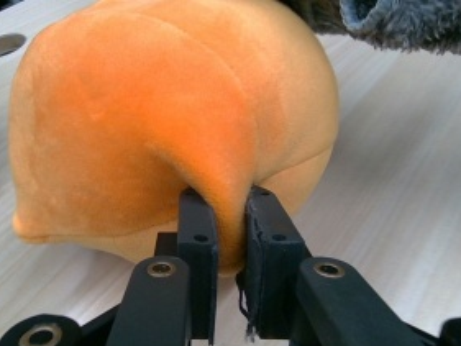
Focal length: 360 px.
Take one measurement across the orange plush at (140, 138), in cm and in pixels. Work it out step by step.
Physical size ≈ 9.9 cm
Endpoints: (9, 138), (335, 138)
Apparent size = 335 - 9 = 326 px
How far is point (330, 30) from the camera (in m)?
0.160
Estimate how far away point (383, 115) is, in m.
0.237
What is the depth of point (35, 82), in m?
0.095
